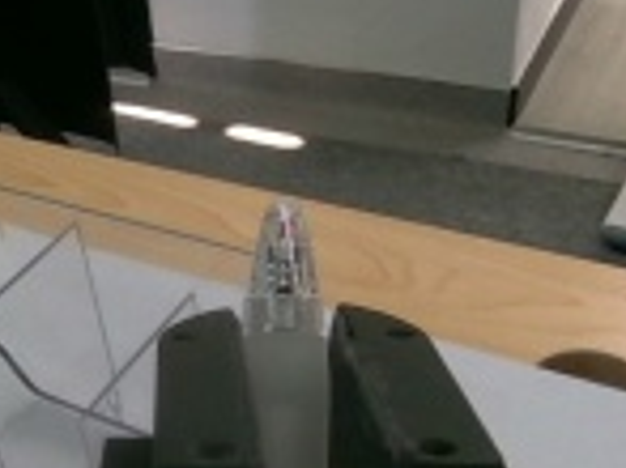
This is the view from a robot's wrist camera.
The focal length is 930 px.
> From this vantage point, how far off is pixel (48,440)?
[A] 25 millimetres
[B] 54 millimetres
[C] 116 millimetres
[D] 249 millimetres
D
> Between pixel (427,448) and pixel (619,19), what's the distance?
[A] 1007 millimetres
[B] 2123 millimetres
B
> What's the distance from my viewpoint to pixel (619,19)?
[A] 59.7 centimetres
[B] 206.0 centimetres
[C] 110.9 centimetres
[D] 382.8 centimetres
B
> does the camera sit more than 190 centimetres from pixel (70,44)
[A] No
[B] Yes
A
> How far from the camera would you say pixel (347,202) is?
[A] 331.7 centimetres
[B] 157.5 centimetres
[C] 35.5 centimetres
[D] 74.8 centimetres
B
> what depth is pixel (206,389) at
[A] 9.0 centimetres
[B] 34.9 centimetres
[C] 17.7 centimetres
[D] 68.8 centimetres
A
